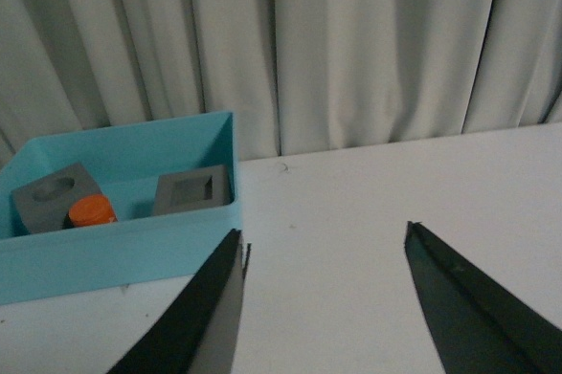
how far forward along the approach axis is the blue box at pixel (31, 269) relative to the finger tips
8.8 in.
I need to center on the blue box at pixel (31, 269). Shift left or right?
Left.
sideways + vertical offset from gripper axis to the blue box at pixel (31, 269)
Left 11.3 in and down 10.3 in.
